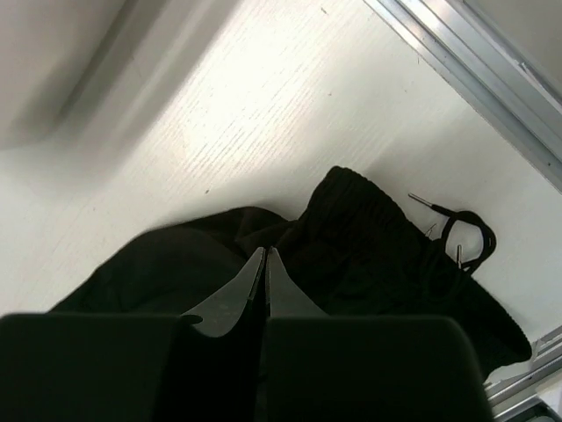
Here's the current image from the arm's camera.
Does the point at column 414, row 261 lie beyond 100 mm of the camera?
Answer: yes
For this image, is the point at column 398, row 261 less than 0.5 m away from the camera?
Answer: yes
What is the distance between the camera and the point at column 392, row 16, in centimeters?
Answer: Depth: 24.0 cm.
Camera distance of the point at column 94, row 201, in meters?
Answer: The camera is 0.326 m from the point at column 94, row 201.
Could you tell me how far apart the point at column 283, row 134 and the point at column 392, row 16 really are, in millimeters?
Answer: approx 114 mm
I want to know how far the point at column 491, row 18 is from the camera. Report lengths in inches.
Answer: It's 9.2 in away.
